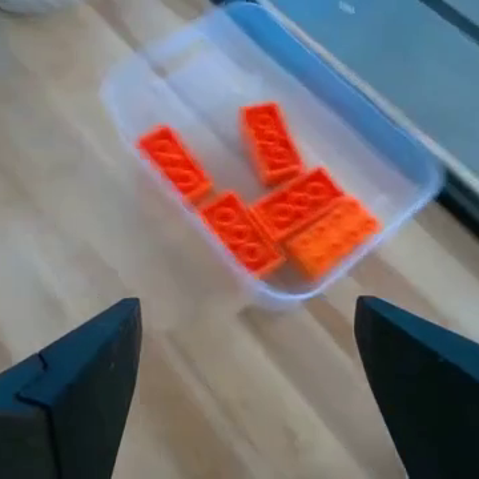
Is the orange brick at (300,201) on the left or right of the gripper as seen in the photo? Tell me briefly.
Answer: Should be right.
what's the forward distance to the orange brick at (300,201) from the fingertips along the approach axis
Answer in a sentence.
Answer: It's 8.6 inches.
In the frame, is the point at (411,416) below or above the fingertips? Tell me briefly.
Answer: The point at (411,416) appears below the fingertips in the frame.
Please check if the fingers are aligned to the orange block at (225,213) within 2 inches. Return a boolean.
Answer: true
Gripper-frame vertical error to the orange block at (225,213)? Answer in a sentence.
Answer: It's 1.4 inches down in the gripper's frame.
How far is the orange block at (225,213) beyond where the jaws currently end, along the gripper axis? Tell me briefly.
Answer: Still 8.0 inches.
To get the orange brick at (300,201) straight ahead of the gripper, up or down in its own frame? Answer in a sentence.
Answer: It's down.
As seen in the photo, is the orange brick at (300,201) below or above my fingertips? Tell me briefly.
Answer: The orange brick at (300,201) appears above the fingertips in the photo.
